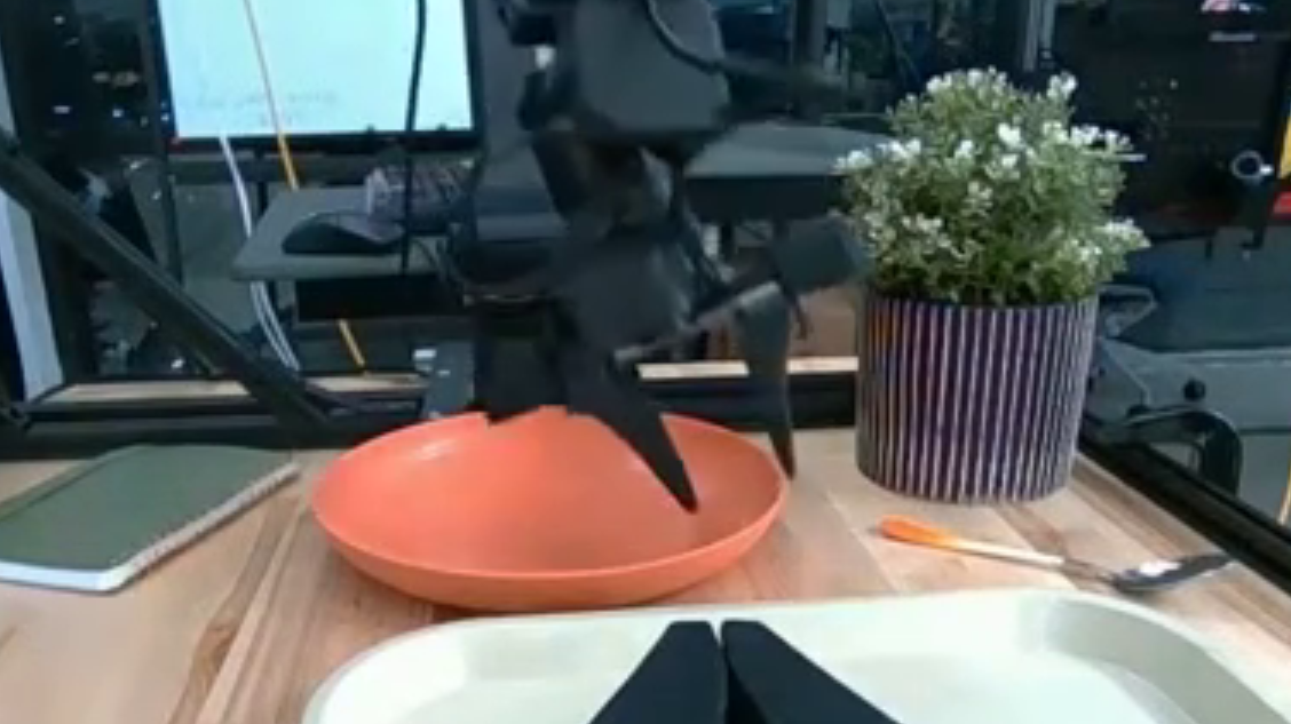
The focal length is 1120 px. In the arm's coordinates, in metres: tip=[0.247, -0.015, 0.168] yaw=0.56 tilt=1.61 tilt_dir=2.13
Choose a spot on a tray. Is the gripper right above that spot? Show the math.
Tray: at (1062, 691)
Where the gripper would land: below the image
Error right in the image ~ 0.179 m
Error up in the image ~ 0.323 m
Image right, in the arm's axes = (cos(yaw), sin(yaw)) = (cos(0.56), sin(0.56)) = (0.847, 0.531)
Image up, in the arm's axes = (-sin(yaw), cos(yaw)) = (-0.531, 0.847)
Move = error right * image right + error up * image up = 0.179 * (0.847, 0.531) + 0.323 * (-0.531, 0.847) = (-0.020, 0.369) m
New position = tip + move = (0.247, -0.015) + (-0.020, 0.369) = (0.227, 0.354) m
Length of the move = sqrt((-0.020)**2 + 0.369**2) = 0.370 m
Lined up (within 0.02 m)? 0.370 >= 0.02, so no
